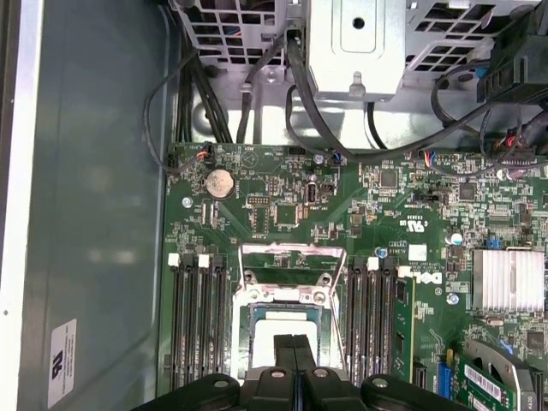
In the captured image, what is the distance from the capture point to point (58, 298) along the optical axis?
0.429 ft

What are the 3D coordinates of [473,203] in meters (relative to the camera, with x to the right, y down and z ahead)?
(0.148, -0.004, 0.247)

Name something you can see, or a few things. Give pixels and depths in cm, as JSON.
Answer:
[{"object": "cpu", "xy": [288, 324], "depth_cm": 23.5}]

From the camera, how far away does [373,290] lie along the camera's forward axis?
241 millimetres

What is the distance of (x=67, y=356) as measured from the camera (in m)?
0.137

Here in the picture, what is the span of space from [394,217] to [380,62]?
4.61 inches

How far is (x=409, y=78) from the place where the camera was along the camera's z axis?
264mm

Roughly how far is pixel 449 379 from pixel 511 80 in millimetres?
192

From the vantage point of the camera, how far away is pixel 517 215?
0.247m

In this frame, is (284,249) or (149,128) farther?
(284,249)

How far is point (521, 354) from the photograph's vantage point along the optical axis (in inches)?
9.56

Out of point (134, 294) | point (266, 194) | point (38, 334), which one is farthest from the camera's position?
point (266, 194)

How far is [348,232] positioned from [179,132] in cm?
14.8

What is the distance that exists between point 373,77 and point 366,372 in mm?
195

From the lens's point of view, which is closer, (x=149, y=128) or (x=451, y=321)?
(x=149, y=128)

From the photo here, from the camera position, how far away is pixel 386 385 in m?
0.101

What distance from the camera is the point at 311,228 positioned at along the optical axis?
0.246 m

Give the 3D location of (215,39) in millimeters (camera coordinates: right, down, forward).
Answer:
(-38, -112, 224)
